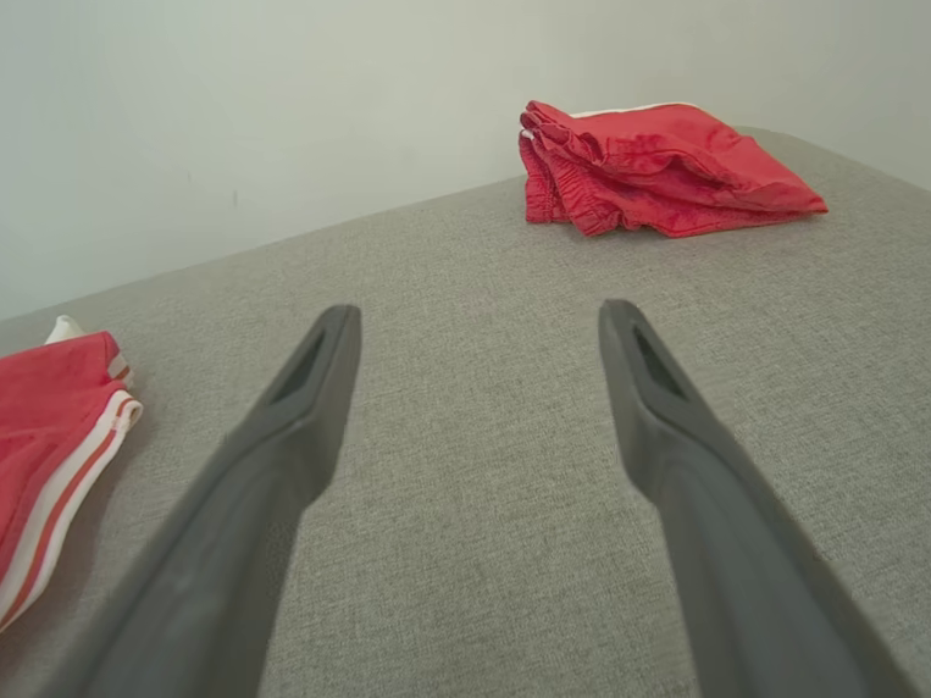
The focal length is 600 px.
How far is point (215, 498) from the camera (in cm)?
7.0
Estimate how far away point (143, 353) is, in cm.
34.4
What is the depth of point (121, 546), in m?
0.23
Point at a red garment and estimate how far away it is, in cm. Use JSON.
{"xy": [632, 169], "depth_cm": 33.1}
